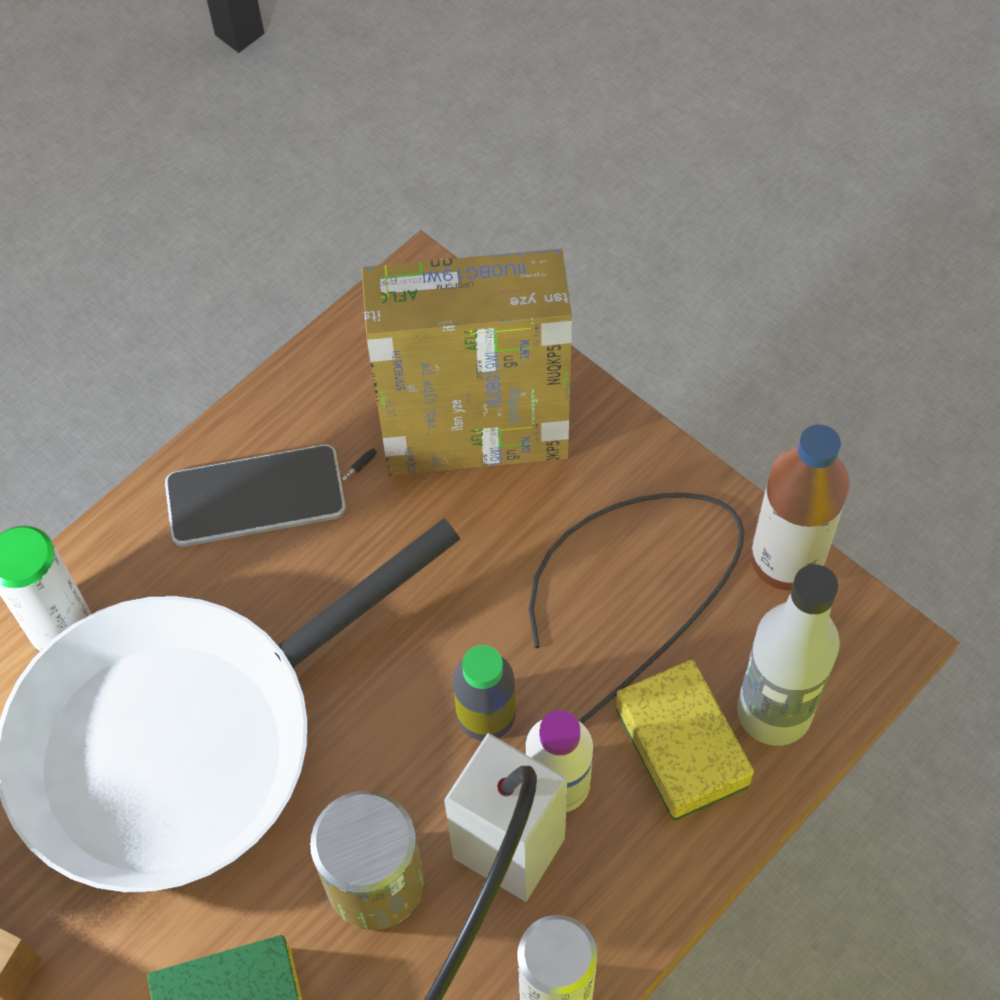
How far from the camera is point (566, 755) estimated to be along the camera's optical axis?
1240 mm

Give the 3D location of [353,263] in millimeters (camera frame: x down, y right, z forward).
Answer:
(-341, -211, 2459)

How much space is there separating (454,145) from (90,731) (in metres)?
1.422

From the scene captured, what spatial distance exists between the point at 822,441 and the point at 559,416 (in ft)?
0.801

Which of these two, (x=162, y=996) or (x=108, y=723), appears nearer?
(x=162, y=996)

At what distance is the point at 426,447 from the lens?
1.432m

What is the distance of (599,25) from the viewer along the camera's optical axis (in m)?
2.668

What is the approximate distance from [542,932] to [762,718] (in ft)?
0.876

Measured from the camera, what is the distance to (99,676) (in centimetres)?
138.0

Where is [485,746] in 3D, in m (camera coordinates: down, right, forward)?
(0.173, -0.010, 1.199)

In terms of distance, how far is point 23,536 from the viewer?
129.6 centimetres

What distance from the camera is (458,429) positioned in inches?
55.58

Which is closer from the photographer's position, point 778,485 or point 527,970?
point 527,970

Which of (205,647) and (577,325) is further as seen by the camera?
(577,325)

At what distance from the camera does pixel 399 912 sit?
125.8 cm

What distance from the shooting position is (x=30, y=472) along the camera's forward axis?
230.4 cm

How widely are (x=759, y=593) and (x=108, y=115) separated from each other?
158.8 cm
